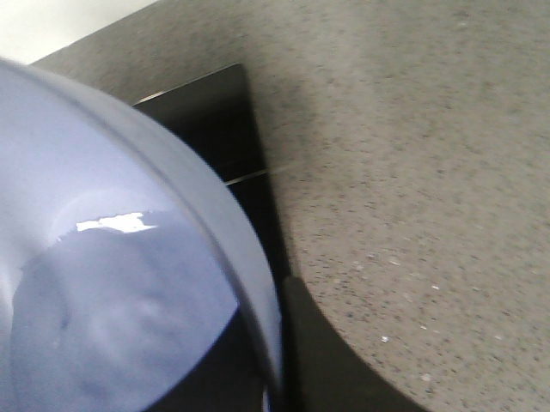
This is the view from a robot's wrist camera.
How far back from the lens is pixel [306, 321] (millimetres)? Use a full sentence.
Pixel [306, 321] has a depth from the camera of 89 mm.
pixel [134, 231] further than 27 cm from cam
No
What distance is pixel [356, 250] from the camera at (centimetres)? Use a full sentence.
The range from the camera to pixel [356, 250] is 32.5 cm.
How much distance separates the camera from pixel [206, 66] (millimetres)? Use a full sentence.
Measured from the camera, pixel [206, 66] is 409 mm away.
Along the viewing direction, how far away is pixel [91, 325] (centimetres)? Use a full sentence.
In this image, the depth of pixel [91, 325] is roughly 15.9 cm.
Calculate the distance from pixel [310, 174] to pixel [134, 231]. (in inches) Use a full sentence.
The estimated distance from pixel [134, 231] to pixel [310, 174] is 8.5 in.
